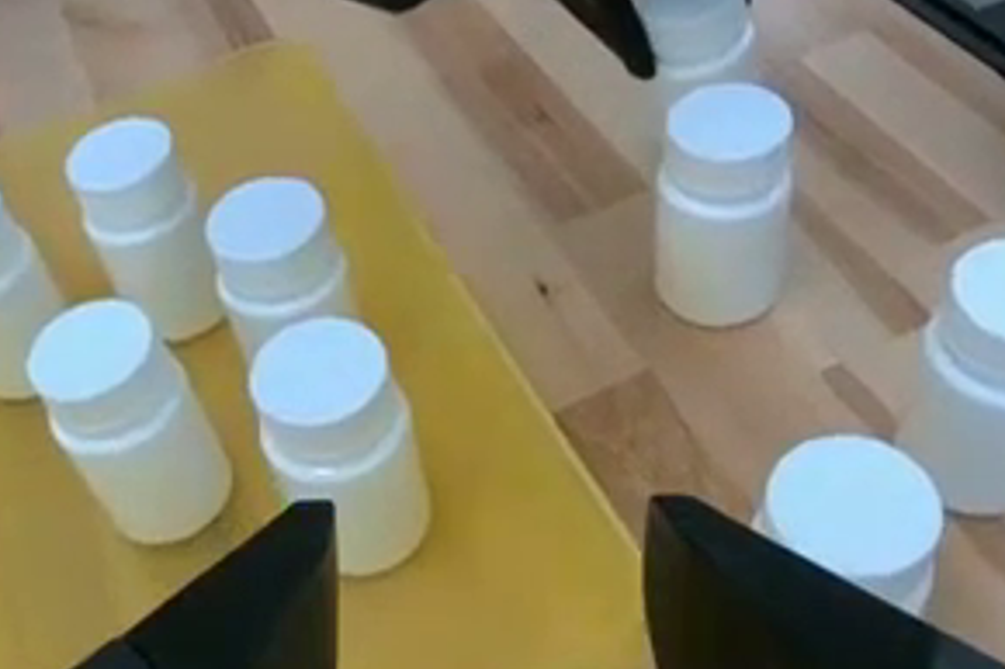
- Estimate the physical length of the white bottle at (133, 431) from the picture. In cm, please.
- Probably 7.6 cm.
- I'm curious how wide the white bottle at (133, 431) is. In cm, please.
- It measures about 3.6 cm.
